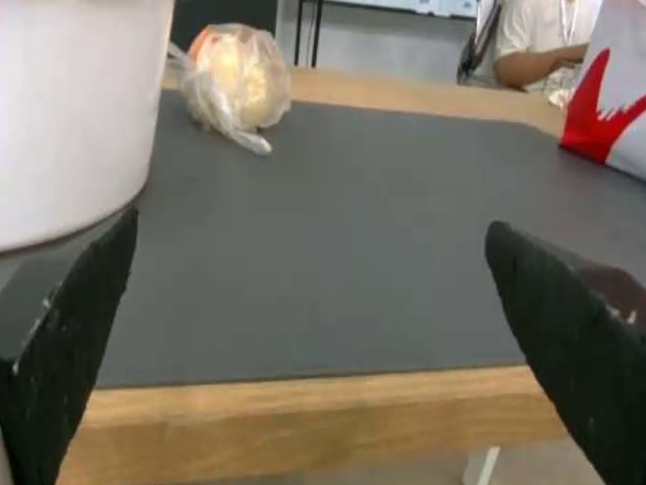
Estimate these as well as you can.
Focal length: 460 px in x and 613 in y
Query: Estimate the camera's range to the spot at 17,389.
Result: ~7.1 centimeters.
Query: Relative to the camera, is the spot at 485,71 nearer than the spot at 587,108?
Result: No.
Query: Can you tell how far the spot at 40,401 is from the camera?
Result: ~7.7 centimeters.
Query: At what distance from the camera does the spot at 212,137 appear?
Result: ~40.8 centimeters.
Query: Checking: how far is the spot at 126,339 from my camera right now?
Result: ~18.4 centimeters.
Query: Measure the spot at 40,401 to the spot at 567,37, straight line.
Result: ~236.4 centimeters.
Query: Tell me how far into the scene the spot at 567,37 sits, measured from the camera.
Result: ~206.0 centimeters.
